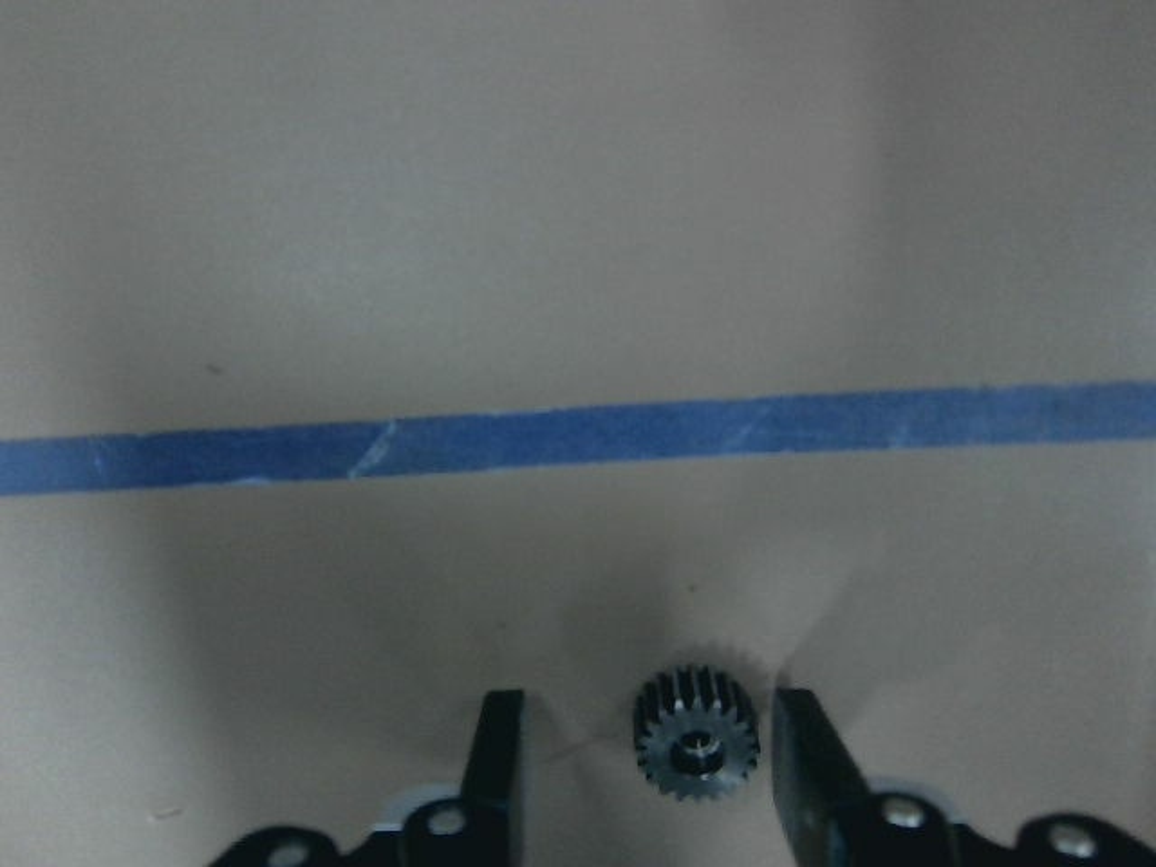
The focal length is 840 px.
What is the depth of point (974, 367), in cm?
13.4
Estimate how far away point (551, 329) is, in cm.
13.4
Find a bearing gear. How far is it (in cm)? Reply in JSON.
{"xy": [698, 736], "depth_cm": 15.2}
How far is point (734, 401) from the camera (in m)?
0.137
